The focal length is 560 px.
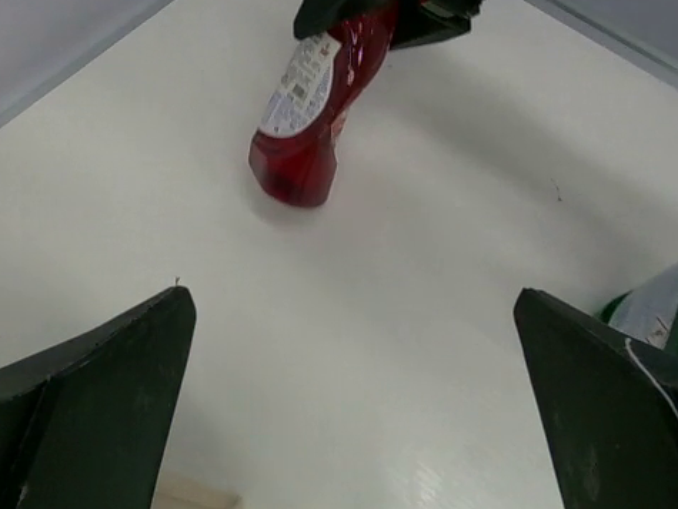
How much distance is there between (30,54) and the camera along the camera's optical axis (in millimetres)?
496

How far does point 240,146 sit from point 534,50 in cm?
29.6

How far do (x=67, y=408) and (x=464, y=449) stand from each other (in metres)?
0.34

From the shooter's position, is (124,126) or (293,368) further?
(124,126)

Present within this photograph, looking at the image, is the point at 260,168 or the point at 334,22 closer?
the point at 334,22

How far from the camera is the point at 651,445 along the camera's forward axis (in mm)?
84

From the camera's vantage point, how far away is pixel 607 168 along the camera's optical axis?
0.47 m

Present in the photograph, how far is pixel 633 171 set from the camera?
0.47 metres

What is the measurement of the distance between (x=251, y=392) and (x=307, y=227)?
0.13 m

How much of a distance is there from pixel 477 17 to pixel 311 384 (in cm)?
38.8

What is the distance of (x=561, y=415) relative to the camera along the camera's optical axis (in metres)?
0.12

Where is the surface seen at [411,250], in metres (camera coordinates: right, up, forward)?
(0.058, 0.004, 0.439)

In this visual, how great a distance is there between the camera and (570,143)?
0.48m

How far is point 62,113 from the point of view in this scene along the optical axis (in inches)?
19.31

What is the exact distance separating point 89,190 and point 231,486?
0.851 ft

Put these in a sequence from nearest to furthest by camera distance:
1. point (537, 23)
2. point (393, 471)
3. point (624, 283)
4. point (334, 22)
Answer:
point (334, 22), point (393, 471), point (624, 283), point (537, 23)

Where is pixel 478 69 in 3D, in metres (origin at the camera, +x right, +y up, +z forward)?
(0.132, 0.175, 0.512)

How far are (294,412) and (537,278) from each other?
0.690 feet

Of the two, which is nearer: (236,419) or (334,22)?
(334,22)

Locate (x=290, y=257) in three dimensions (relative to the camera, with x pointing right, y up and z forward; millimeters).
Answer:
(-37, -2, 437)

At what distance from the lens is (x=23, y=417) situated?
0.258ft

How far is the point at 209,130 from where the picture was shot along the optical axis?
483 millimetres

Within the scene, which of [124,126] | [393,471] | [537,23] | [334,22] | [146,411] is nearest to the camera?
[146,411]
